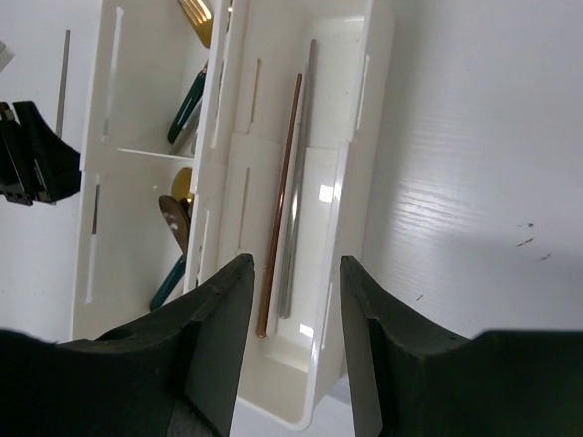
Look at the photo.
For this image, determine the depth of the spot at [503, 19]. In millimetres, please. 246
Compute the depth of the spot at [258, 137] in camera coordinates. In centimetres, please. 30.7
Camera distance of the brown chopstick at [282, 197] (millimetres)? 332
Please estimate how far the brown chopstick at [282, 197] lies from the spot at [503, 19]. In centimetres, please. 20.4
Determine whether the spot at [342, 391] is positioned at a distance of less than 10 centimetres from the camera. no
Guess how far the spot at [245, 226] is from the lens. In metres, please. 0.312
